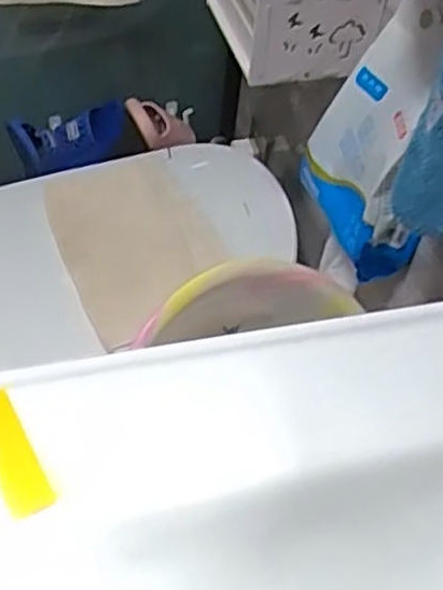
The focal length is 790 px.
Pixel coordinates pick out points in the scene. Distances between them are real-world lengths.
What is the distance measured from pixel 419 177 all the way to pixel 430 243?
24.2 centimetres

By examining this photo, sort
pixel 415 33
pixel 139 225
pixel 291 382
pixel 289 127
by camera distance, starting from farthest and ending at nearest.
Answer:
pixel 289 127
pixel 139 225
pixel 415 33
pixel 291 382

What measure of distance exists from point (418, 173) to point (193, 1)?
985mm

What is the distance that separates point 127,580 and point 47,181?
2.815 ft

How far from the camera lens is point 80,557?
1.618ft

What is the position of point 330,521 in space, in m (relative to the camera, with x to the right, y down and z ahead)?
(0.071, 0.147, 0.541)

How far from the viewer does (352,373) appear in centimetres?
57.3

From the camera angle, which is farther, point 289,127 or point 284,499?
point 289,127

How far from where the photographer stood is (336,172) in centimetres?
88.3

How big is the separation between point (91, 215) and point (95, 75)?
59.4 centimetres

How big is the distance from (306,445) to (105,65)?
4.126ft

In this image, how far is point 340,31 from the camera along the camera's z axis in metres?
0.88

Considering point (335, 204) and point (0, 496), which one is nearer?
point (0, 496)

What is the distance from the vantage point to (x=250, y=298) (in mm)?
941

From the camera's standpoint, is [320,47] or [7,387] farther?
[320,47]

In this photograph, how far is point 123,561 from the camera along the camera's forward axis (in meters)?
0.50

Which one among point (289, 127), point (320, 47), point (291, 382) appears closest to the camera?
point (291, 382)

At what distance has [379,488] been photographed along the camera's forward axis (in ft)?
1.79

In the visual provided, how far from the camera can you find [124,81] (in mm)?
1663

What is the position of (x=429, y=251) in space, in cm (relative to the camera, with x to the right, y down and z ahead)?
(23.2, -5.0, 89.3)

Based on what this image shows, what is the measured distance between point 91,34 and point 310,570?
1245mm

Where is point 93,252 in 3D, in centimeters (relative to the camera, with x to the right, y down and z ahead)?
(-18.3, -6.1, 112.5)

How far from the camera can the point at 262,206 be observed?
114.5cm
